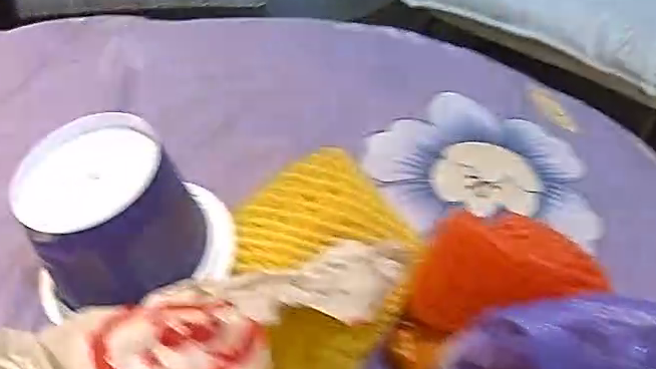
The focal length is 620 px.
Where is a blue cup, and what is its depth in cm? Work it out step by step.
Pixel: (108, 216)
Edges: (35, 251), (178, 173)
Size in pixels = sqrt((178 - 35)**2 + (251 - 173)**2) = 163 px
True size ~ 5.8 cm
Depth = focal length * true size / size in pixels = 620 * 5.8 / 163 = 22.1 cm
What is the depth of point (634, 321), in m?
0.169
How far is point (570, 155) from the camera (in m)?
0.330
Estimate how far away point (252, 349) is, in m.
0.155
